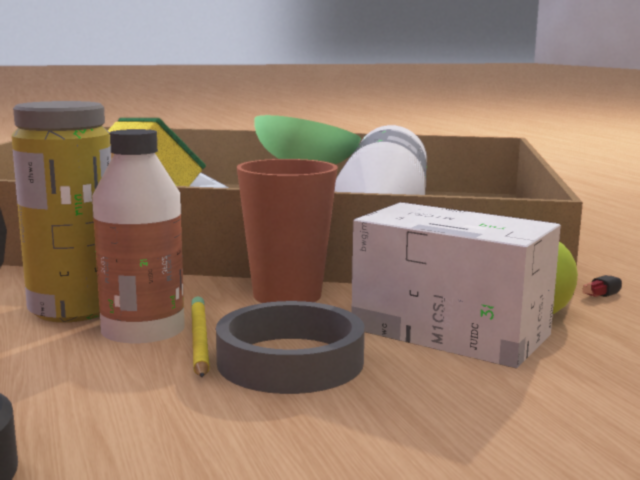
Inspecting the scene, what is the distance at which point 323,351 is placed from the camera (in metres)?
0.446

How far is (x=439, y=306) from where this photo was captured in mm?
503

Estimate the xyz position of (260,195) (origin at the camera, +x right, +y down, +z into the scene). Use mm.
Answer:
(-43, -32, 563)

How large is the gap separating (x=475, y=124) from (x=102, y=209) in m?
1.424

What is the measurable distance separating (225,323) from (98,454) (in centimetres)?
12.8

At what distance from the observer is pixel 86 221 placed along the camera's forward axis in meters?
0.536

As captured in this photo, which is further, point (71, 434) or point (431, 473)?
point (71, 434)

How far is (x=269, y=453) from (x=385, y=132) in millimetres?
565

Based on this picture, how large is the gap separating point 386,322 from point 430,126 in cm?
129.0

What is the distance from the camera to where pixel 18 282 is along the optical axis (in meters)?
0.641

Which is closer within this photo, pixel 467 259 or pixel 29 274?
pixel 467 259

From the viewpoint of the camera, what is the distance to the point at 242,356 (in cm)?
45.0

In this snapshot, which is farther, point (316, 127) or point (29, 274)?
point (316, 127)

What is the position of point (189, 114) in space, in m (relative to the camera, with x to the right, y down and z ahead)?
(-0.327, -0.315, 1.971)

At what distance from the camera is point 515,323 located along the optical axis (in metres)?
0.477

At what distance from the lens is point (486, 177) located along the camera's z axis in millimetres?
1000

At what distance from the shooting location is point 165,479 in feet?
1.182
